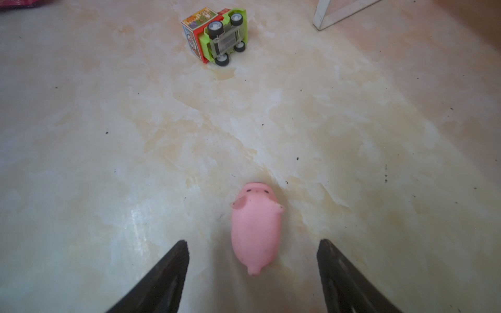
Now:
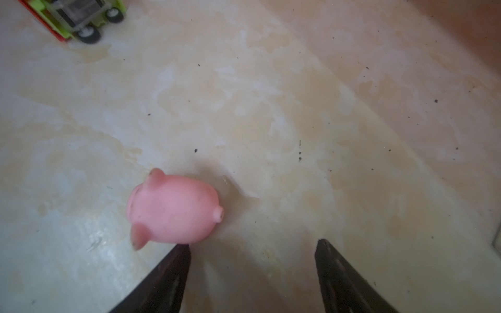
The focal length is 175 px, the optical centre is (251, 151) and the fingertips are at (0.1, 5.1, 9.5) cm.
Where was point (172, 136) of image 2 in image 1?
[279, 144]
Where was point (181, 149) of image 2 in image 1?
[286, 155]
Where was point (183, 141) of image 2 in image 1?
[288, 149]
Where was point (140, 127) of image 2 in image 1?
[255, 133]
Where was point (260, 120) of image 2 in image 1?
[350, 142]
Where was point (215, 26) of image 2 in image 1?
[314, 60]
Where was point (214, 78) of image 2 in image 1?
[312, 102]
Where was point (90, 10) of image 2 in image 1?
[230, 43]
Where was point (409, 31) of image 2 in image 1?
[496, 78]
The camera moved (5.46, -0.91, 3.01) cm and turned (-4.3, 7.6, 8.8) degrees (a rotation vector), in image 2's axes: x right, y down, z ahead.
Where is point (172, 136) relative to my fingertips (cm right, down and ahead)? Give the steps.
Match in image 1: (279, 144)
Lens distortion: small
Corrected for the turn = (279, 144) rotated by (4.3, -7.6, -8.8) degrees = (253, 129)
Parallax in x = 253 - 172 = 81 px
Pixels from centre = 253 - 251 = 2 px
Depth = (focal length × move right - pixels from centre × move ahead) / parallax = (175 × 5.46 - 2 × 3.01) / 81 = (955.5 - 6.02) / 81 = 949.48 / 81 = 11.7 cm
Right of the camera = (x - centre x) × depth / focal length = (172 - 251) × 11.7 / 175 = -5.3 cm
Down from the camera = (y - centre y) × depth / focal length = (136 - 151) × 11.7 / 175 = -1.0 cm
From the fingertips = (right, down, depth) - fingertips = (-5.3, -1.0, 11.7) - (0.1, 5.1, 9.5) = (-5.4, -6.1, 2.2) cm
If I closed now, would that point be between the fingertips? no
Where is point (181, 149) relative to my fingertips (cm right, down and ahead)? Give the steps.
Match in image 1: (286, 155)
Lens distortion: small
Corrected for the turn = (286, 155) rotated by (4.3, -7.6, -8.8) degrees = (262, 138)
Parallax in x = 262 - 181 = 81 px
Pixels from centre = 262 - 251 = 11 px
Depth = (focal length × move right - pixels from centre × move ahead) / parallax = (175 × 5.46 - 11 × 3.01) / 81 = (955.5 - 33.11) / 81 = 922.39 / 81 = 11.4 cm
Right of the camera = (x - centre x) × depth / focal length = (181 - 251) × 11.4 / 175 = -4.6 cm
Down from the camera = (y - centre y) × depth / focal length = (149 - 151) × 11.4 / 175 = -0.1 cm
From the fingertips = (right, down, depth) - fingertips = (-4.6, -0.1, 11.4) - (0.1, 5.1, 9.5) = (-4.7, -5.2, 1.9) cm
If I closed now, would that point be between the fingertips? no
